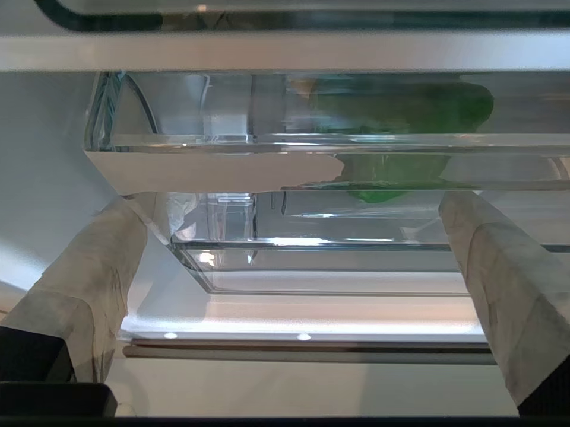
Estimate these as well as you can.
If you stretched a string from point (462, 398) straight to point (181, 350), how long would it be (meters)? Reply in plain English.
As the crow flies, point (462, 398) to point (181, 350) is 0.191m.
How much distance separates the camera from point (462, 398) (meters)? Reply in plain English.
The distance between the camera and point (462, 398) comes out to 0.257m.
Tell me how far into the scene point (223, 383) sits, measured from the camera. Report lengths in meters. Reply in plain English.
The z-distance from the camera to point (223, 383) is 0.256m.
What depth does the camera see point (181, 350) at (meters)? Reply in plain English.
The camera sees point (181, 350) at a depth of 0.266m.
